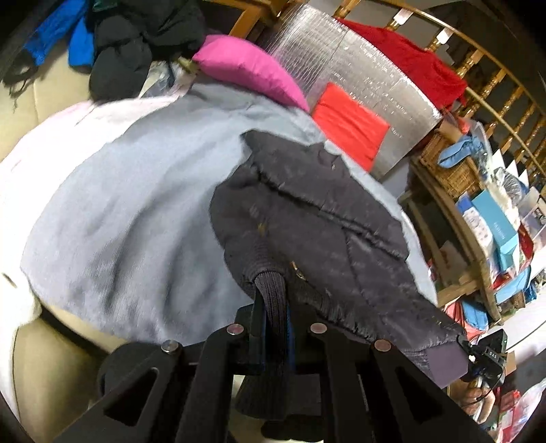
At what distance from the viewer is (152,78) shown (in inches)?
14.01

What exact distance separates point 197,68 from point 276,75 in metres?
0.235

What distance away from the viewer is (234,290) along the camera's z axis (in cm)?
23.1

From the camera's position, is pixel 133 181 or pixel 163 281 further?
pixel 133 181

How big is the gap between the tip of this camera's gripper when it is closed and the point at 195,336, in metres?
0.114

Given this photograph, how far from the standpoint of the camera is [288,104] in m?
0.565

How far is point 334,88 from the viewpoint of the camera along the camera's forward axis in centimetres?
81.6

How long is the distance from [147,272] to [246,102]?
55.0cm

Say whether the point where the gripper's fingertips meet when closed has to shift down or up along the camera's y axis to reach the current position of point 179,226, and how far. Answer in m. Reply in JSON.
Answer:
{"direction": "up", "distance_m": 0.043}

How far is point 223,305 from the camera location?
0.215 metres

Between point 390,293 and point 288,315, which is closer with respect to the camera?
point 288,315

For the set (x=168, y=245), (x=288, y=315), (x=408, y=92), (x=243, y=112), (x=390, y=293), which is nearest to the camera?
(x=288, y=315)

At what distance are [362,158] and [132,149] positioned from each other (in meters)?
0.921

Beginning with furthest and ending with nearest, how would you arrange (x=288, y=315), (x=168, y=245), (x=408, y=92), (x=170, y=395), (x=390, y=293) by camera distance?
1. (x=408, y=92)
2. (x=390, y=293)
3. (x=168, y=245)
4. (x=288, y=315)
5. (x=170, y=395)

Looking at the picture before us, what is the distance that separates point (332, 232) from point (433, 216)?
1.088 metres

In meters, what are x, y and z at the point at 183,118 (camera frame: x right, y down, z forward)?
(-0.205, -0.259, 0.390)

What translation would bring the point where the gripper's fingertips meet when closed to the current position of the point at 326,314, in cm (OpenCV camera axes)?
(4.6, 3.7, 4.0)

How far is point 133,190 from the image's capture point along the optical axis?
230mm

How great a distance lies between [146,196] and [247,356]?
0.808ft

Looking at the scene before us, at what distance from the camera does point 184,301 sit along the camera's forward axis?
194 millimetres

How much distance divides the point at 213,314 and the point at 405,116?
122.9 cm

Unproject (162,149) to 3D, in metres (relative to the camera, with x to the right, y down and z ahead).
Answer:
(-0.187, -0.141, 0.298)

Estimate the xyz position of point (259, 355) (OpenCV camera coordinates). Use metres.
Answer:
(-0.005, 0.045, 0.067)

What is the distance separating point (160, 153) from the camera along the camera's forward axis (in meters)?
0.289

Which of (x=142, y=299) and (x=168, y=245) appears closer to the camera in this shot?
(x=142, y=299)

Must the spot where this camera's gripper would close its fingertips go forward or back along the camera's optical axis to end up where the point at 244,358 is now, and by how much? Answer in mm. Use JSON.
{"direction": "back", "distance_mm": 64}

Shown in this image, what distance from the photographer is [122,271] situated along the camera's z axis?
174mm
